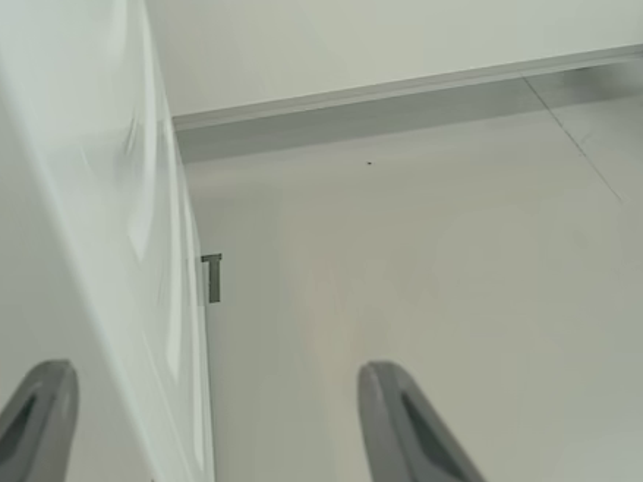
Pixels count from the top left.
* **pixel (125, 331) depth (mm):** 284
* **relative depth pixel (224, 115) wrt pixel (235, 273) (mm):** 128
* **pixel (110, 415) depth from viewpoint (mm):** 280
